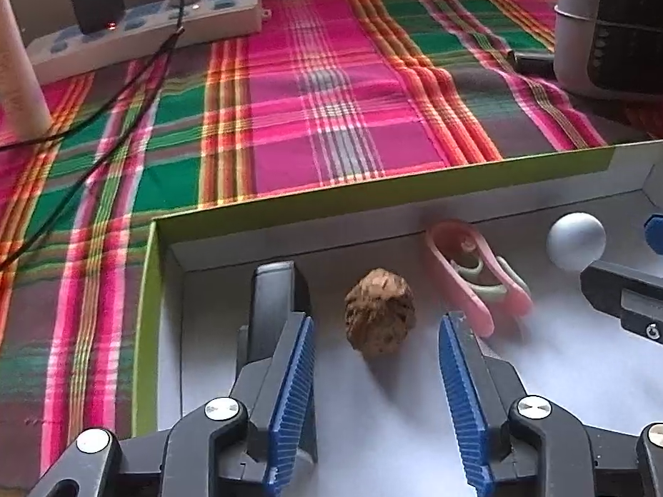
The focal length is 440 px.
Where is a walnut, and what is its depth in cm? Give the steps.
Location: (381, 305)
Opposite edges: (374, 269), (384, 353)
Span in pixels = √((384 - 374)² + (353 - 269)²) = 85 px
Actual span ≈ 2.8 cm
Distance from the camera = focal length × actual span / span in pixels = 440 × 2.8 / 85 = 14.5 cm
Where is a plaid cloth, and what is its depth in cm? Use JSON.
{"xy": [361, 79], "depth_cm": 28.2}
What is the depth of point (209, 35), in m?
0.332
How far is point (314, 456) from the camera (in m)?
0.126
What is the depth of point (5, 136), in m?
0.259
